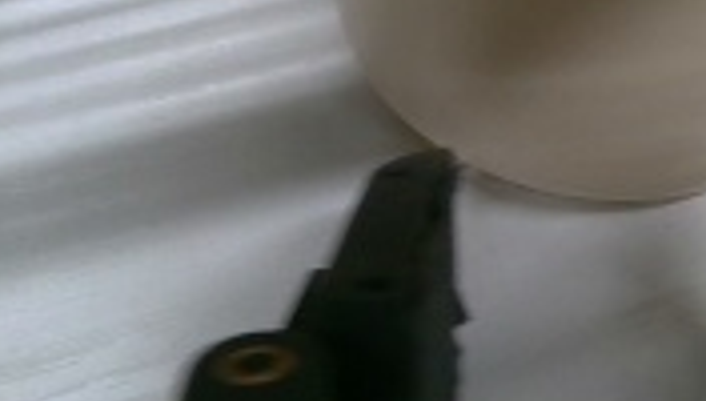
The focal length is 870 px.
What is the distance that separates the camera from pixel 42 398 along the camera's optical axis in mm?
122

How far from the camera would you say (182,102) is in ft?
0.47

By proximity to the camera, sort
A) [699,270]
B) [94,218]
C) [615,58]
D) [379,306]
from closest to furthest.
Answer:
[379,306], [615,58], [699,270], [94,218]

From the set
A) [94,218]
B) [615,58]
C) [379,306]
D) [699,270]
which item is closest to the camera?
[379,306]

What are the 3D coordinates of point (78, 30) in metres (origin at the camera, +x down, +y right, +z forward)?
(-0.029, -0.045, 0.154)

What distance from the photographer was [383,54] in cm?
10.1

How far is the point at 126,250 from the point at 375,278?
0.210 ft

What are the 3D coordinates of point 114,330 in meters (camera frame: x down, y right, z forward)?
(0.017, -0.031, 0.125)

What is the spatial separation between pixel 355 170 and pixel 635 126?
0.05 meters

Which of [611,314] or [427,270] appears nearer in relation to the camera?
[427,270]

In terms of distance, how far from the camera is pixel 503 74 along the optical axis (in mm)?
87

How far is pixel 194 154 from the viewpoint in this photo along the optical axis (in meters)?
0.14

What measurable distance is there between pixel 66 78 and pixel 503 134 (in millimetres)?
82

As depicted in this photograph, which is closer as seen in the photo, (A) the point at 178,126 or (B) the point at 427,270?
(B) the point at 427,270

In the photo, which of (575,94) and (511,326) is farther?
(511,326)

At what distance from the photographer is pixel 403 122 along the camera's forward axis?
13.4 cm

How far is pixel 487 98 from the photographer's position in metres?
0.09

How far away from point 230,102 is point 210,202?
0.71 inches

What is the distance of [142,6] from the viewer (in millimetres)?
155

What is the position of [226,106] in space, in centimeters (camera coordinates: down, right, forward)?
(-1.5, -1.9, 14.1)

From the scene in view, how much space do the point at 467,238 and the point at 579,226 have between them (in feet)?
0.05

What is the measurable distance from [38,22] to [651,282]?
10.9cm

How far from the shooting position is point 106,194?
137 millimetres
